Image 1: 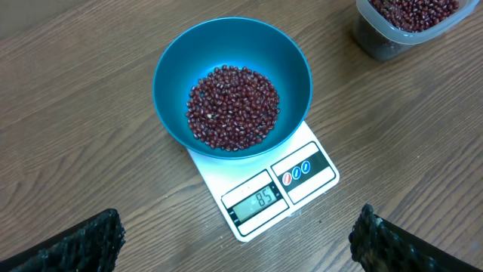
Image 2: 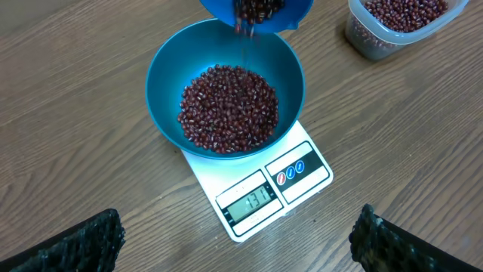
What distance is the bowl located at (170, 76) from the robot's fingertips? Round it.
About 0.24 meters straight-line.
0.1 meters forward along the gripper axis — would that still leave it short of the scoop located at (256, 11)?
Yes.
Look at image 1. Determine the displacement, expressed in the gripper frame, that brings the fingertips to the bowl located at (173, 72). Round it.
The fingertips need to go 0.08 meters to the left, 0.01 meters up and 0.22 meters forward.
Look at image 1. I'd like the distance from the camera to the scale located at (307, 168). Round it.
The depth is 0.31 meters.
